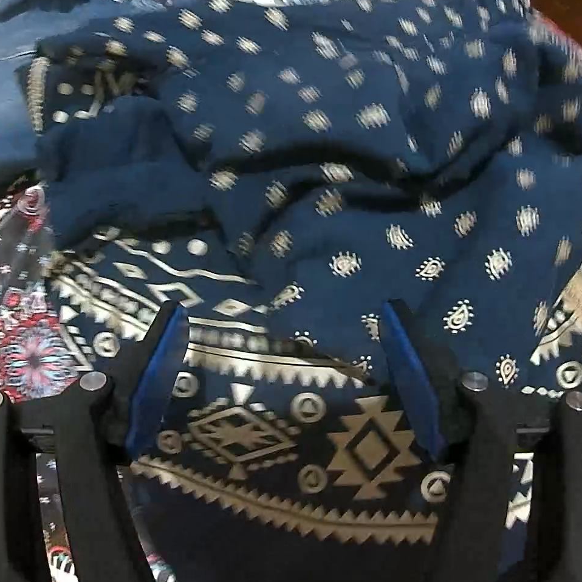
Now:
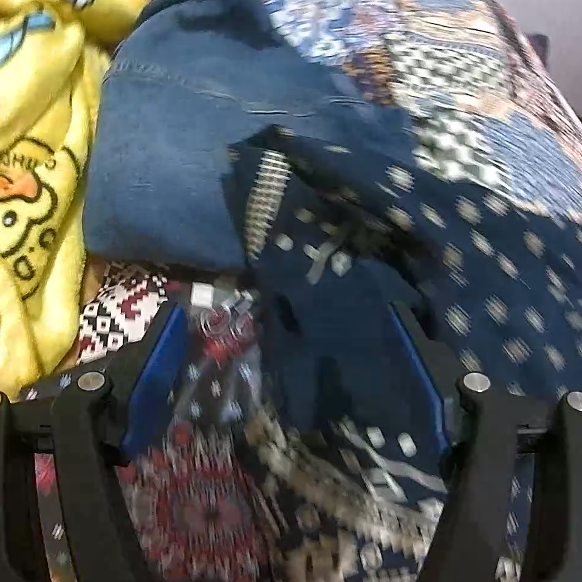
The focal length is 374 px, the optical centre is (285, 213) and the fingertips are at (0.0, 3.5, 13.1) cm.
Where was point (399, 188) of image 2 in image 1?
[124, 31]
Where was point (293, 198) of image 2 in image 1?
[52, 80]
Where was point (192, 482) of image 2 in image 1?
[19, 336]
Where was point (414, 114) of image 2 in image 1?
out of view
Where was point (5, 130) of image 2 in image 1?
out of view
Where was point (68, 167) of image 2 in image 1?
out of view
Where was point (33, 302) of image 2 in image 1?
out of view
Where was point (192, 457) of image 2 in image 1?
[19, 314]
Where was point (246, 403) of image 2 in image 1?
[48, 253]
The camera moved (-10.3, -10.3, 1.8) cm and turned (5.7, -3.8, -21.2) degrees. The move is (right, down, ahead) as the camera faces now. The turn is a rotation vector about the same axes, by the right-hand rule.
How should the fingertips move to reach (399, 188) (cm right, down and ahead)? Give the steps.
In image 1: (124, 31)
Lens distortion: too large to triangulate
Depth by eye: about 18.6 cm
Right of the camera: about 5.9 cm
Down from the camera: about -1.3 cm
From the fingertips = (right, down, depth) - fingertips = (5.9, -1.3, 18.6) - (0.0, 3.5, 13.1) = (5.9, -4.8, 5.5) cm
Would the fingertips close on that exact spot? no
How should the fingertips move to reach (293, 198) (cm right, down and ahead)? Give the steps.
In image 1: (52, 80)
Lens distortion: too large to triangulate
Depth by eye: about 19.7 cm
Right of the camera = (x - centre x) * depth / focal length = (293 - 285) * 19.7 / 374 = 0.4 cm
Down from the camera = (y - centre y) * depth / focal length = (198 - 213) * 19.7 / 374 = -0.8 cm
From the fingertips = (right, down, depth) - fingertips = (0.4, -0.8, 19.7) - (0.0, 3.5, 13.1) = (0.4, -4.3, 6.6) cm
Would the fingertips close on that exact spot? no
